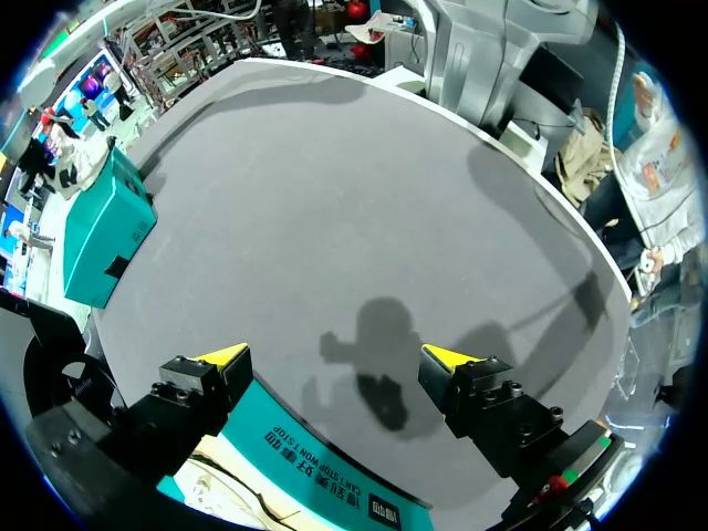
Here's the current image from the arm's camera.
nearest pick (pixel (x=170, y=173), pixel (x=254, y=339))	Pixel (x=254, y=339).
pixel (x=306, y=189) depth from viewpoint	37.5 centimeters.
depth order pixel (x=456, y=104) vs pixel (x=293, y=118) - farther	Pixel (x=456, y=104).
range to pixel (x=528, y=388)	24.5 centimeters.
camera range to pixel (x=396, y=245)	33.4 centimeters.
